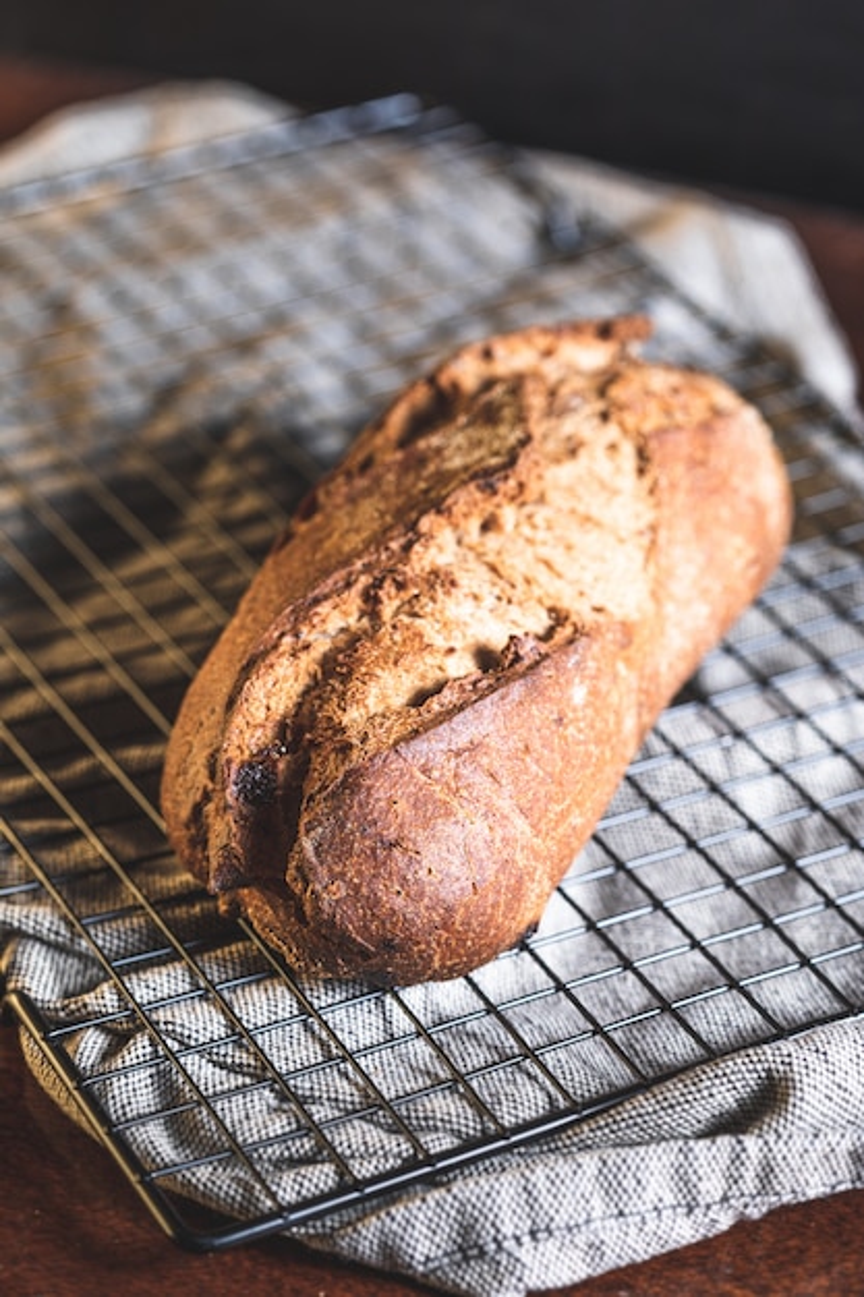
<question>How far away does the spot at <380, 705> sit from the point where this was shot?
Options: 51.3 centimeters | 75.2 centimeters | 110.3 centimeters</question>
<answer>75.2 centimeters</answer>
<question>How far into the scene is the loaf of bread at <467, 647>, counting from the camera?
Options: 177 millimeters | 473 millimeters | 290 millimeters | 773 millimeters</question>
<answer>773 millimeters</answer>
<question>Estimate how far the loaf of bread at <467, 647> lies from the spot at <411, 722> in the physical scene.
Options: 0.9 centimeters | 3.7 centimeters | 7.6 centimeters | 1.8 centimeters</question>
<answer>3.7 centimeters</answer>
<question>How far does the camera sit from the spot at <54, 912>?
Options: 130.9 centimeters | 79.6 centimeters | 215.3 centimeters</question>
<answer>79.6 centimeters</answer>
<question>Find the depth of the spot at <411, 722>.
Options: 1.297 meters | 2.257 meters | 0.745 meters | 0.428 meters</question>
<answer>0.745 meters</answer>
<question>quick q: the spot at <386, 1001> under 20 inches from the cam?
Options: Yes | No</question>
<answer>No</answer>
